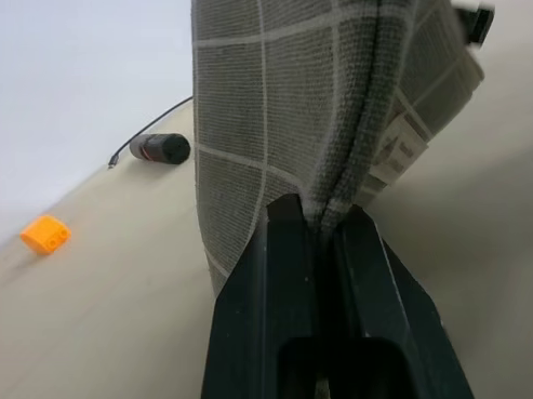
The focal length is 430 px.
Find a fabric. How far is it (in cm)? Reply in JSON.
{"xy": [328, 40], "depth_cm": 8.1}
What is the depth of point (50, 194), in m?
0.631
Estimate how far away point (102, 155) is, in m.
0.680
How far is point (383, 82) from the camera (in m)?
0.072
